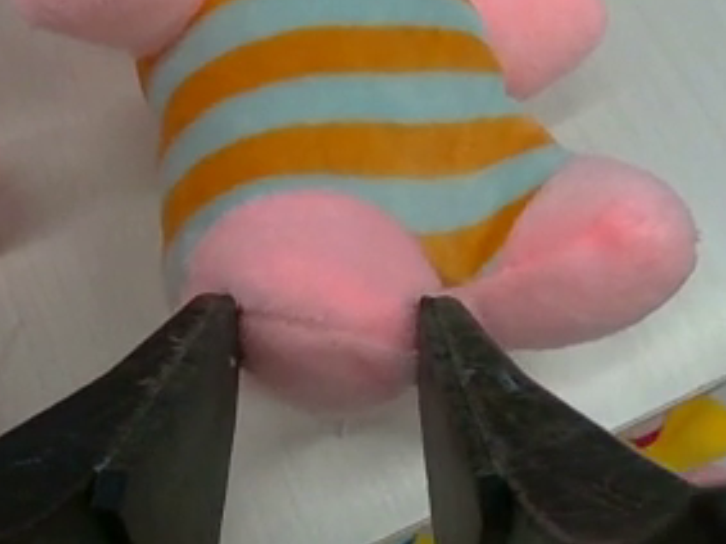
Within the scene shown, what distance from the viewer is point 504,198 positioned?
175 millimetres

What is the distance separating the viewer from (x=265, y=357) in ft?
0.517

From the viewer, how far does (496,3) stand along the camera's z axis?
0.211m

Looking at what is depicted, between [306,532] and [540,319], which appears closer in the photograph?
[540,319]

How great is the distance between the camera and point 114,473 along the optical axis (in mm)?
87

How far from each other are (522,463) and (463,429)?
0.015 metres

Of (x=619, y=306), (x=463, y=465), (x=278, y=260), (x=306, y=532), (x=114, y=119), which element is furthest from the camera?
(x=114, y=119)

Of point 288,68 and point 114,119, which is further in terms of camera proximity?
point 114,119

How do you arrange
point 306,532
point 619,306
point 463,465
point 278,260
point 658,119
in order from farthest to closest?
point 658,119, point 306,532, point 619,306, point 278,260, point 463,465

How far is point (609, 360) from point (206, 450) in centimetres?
12.7

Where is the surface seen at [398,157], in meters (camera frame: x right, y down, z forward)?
(0.006, -0.019, 0.167)

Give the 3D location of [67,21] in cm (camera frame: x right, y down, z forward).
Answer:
(-5.1, -4.4, 17.2)

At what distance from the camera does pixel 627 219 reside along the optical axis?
0.171 meters

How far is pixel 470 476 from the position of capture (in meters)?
0.096

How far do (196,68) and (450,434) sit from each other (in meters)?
0.093

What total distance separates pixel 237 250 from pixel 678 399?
0.125 metres

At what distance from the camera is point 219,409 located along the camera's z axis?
0.453 ft

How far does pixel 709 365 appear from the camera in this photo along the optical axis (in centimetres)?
23.8

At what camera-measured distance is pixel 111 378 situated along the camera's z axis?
0.112 m

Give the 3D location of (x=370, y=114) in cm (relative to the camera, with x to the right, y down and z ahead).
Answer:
(0.1, -2.7, 16.8)

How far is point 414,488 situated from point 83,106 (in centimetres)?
11.5

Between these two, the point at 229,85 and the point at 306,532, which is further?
the point at 306,532
